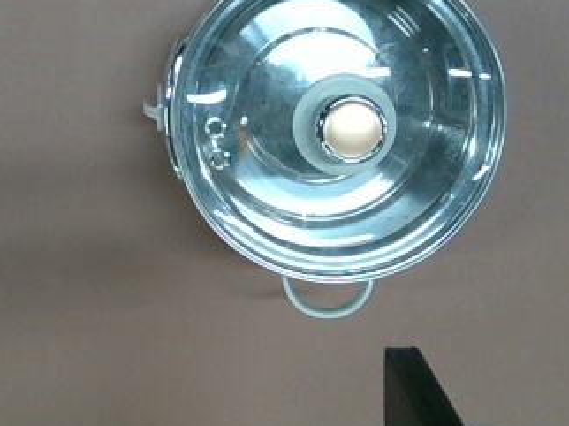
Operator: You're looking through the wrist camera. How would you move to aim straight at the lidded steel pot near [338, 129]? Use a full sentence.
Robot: For the TCP to aim directly at the lidded steel pot, the required in-plane correction is 85 millimeters right and 15 millimeters up.
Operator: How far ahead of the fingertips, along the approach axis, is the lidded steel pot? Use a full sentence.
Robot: To be level with the lidded steel pot, the gripper must still advance 286 millimeters.
